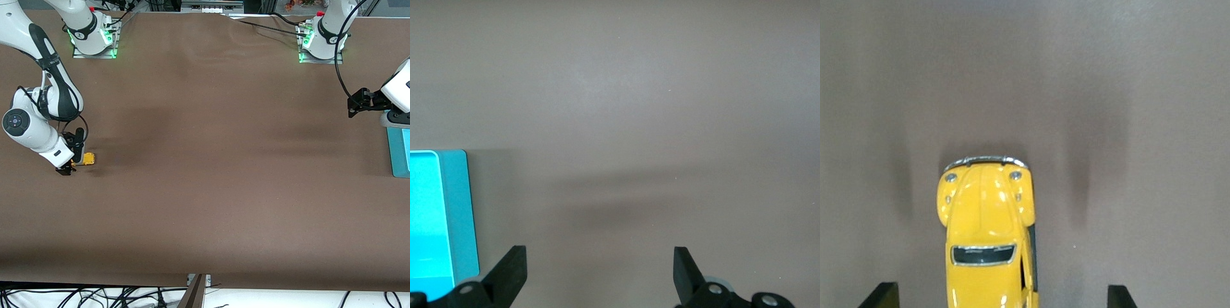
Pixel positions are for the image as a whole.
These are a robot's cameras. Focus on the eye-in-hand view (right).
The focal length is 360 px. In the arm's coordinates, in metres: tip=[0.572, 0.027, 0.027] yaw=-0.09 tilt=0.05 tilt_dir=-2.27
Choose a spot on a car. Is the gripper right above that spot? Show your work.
Car: pixel (989, 263)
Spot straight below the gripper: (1006, 292)
Error right in the image: about -0.007 m
Error up in the image: about 0.018 m
Image right, in the arm's axes = (cos(yaw), sin(yaw)) = (cos(-0.09), sin(-0.09)) = (0.996, -0.090)
Image up, in the arm's axes = (-sin(yaw), cos(yaw)) = (0.090, 0.996)
Move = error right * image right + error up * image up = -0.007 * (0.996, -0.090) + 0.018 * (0.090, 0.996) = (-0.005, 0.019) m
Goal = tip + move = (0.572, 0.027) + (-0.005, 0.019) = (0.567, 0.046) m
Distance to move = sqrt((-0.005)^2 + 0.019^2) = 0.01965 m
Lined up (within 0.02 m)? 0.01965 < 0.02, so yes
